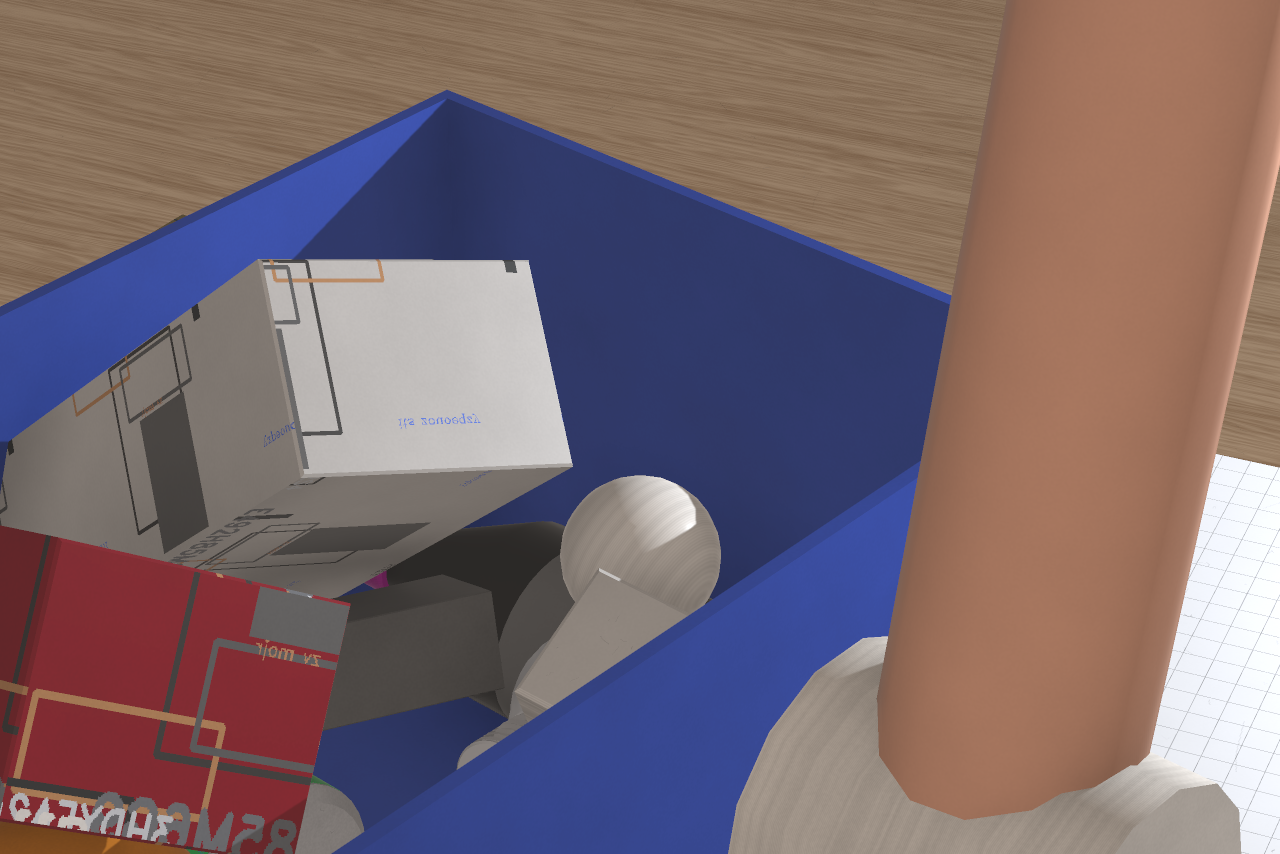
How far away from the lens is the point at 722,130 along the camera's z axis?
2.840 meters

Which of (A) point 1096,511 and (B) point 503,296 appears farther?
(B) point 503,296

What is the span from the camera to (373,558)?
39.29 inches

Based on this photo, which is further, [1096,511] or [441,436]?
[441,436]

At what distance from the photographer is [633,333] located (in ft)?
3.614

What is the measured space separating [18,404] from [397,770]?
0.173m

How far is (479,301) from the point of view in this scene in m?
0.939

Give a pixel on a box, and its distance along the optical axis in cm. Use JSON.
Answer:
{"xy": [305, 424], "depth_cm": 89.3}

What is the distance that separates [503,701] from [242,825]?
9.66 inches

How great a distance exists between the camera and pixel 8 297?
8.579ft

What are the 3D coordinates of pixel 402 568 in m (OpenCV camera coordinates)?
(-0.078, 0.046, 1.117)

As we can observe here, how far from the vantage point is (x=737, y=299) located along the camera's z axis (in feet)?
3.482

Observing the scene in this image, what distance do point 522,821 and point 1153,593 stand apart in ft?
0.574

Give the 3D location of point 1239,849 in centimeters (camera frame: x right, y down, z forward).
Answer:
(14.1, 9.9, 80.4)

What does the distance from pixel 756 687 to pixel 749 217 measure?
20.0 cm

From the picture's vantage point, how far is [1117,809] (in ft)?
2.492

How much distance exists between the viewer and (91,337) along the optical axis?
103.1cm

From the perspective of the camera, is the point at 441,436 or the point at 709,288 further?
the point at 709,288
